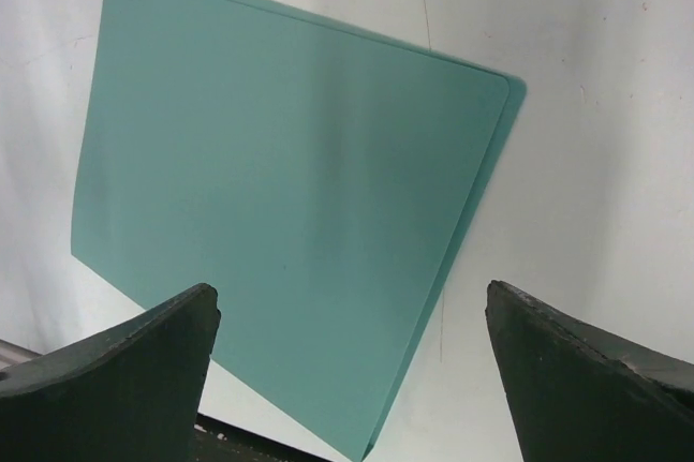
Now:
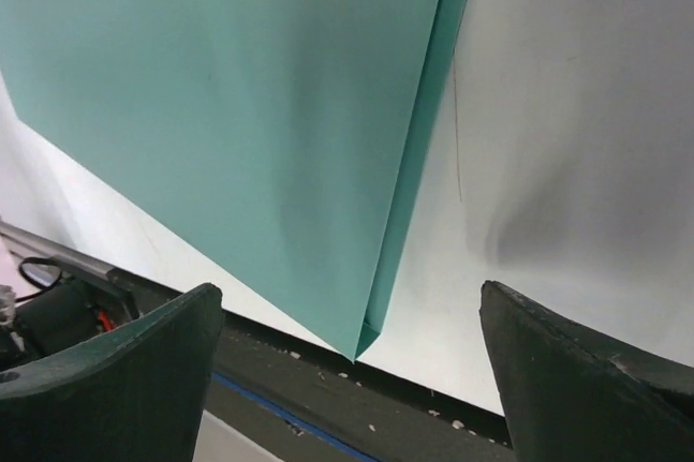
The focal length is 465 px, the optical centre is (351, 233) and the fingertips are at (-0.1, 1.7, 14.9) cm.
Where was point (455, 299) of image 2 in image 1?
[431, 421]
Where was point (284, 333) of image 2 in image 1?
[287, 446]
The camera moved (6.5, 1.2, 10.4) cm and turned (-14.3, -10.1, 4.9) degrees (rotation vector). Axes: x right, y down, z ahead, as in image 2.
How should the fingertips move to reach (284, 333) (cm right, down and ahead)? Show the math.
Same point in image 1: (287, 446)
Lens distortion: small
Corrected for the turn = (287, 446) rotated by (14.3, 10.1, -4.9) degrees = (384, 318)
Disparity in x = 384 − 284 = 100 px
Pixels from centre = 384 − 351 = 33 px
Depth = (focal length × move right − pixels from centre × move ahead) ÷ disparity = (465 × 6.5 − 33 × 10.4) ÷ 100 = (3022.5 − 343.2) ÷ 100 = 2679.3 ÷ 100 = 26.8 cm
Right of the camera = (x − centre x) × depth ÷ focal length = (284 − 351) × 26.8 ÷ 465 = -3.9 cm
Down from the camera = (y − centre y) × depth ÷ focal length = (333 − 233) × 26.8 ÷ 465 = 5.8 cm
From the fingertips = (right, down, depth) − fingertips = (-3.9, 5.8, 26.8) − (-0.1, 1.7, 14.9) = (-3.8, 4.1, 11.9) cm
If I closed now, would that point be between the fingertips? no
